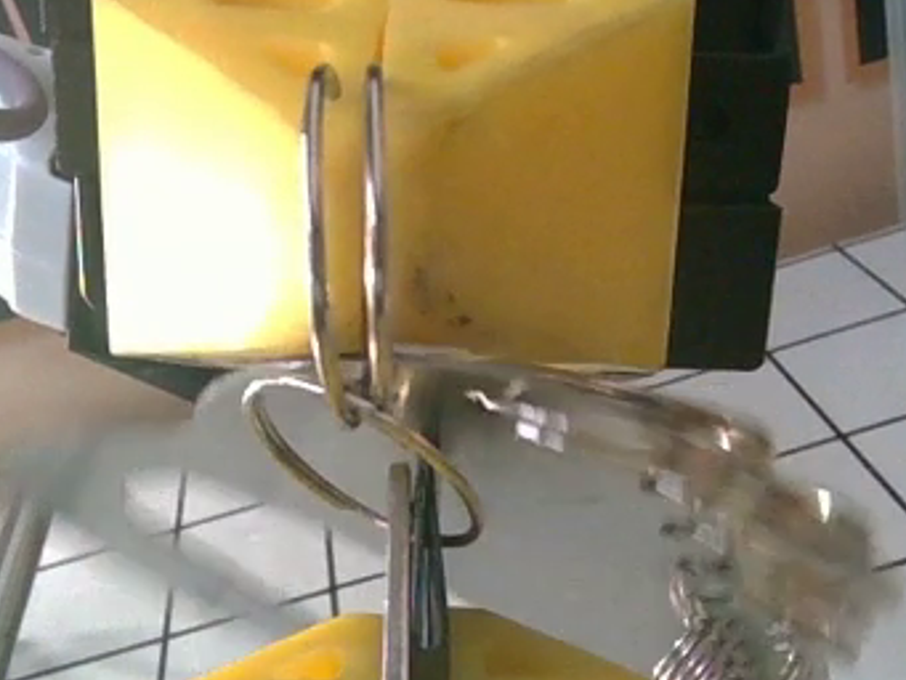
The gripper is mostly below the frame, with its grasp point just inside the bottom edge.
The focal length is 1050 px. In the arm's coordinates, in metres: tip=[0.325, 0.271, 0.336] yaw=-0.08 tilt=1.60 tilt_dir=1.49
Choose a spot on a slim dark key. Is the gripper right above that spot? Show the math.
Slim dark key: at (421, 612)
Spot straight below the gripper: (415, 677)
Gap right in the image ≈ 0.004 m
Gap up in the image ≈ -0.011 m, after correcting for the viewing angle (in raw pixels, the point is above the landing spot)
Image right, in the arm's axes = (cos(yaw), sin(yaw)) = (cos(-0.08), sin(-0.08)) = (0.997, -0.080)
Image up, in the arm's axes = (-sin(yaw), cos(yaw)) = (0.080, 0.997)
Move = gap right × image right + gap up × image up = 0.004 × (0.997, -0.080) + (-0.011) × (0.080, 0.997) = (0.003, -0.011) m
Goal = tip + move = (0.325, 0.271) + (0.003, -0.011) = (0.328, 0.260) m
Distance to move = √(0.003² + (-0.011)²) = 0.011 m
Lined up (within 0.02 m)? 0.011 < 0.02, so yes
